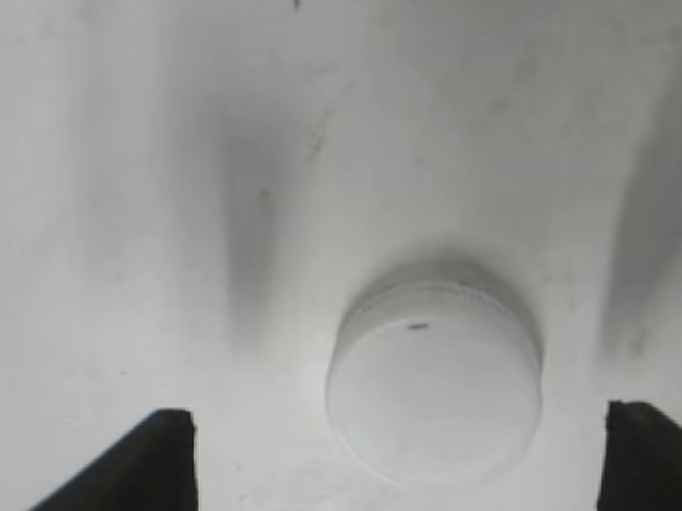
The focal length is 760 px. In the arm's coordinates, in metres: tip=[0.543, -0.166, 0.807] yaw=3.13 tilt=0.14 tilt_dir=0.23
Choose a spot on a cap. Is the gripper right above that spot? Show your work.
Cap: pixel (434, 378)
Where the gripper would land: (412, 397)
Offset right in the image: about 0.004 m
Offset up in the image: about 0.003 m
Image right, in the arm's axes = (cos(yaw), sin(yaw)) = (cos(3.13), sin(3.13)) = (-1.000, 0.012)
Image up, in the arm's axes = (-sin(yaw), cos(yaw)) = (-0.012, -1.000)
Move = offset right * image right + offset up * image up = 0.004 * (-1.000, 0.012) + 0.003 * (-0.012, -1.000) = (-0.004, -0.003) m
Goal = tip + move = (0.543, -0.166) + (-0.004, -0.003) = (0.539, -0.169) m
Distance to move = sqrt((-0.004)^2 + (-0.003)^2) = 0.005 m
Lined up (within 0.02 m)? 0.005 < 0.02, so yes
